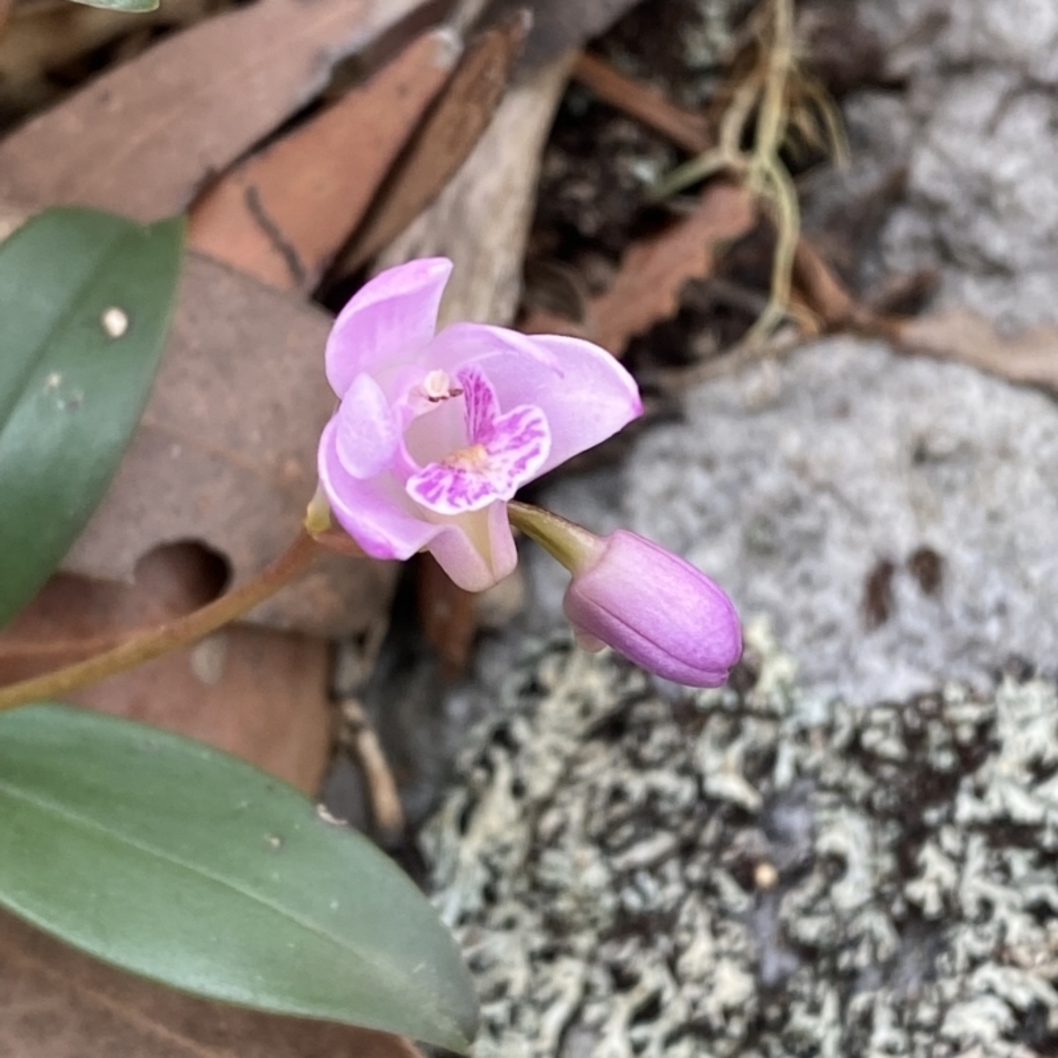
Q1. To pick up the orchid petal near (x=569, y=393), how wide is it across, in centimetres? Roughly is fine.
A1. 1 cm

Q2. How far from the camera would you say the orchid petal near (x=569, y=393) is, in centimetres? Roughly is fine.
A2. 13 cm

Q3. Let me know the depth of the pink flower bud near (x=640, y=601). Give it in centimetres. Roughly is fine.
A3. 13 cm

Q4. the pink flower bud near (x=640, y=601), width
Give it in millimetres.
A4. 8 mm

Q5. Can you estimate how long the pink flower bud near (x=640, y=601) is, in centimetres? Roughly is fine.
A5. 2 cm

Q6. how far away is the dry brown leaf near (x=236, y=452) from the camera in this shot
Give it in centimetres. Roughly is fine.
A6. 17 cm

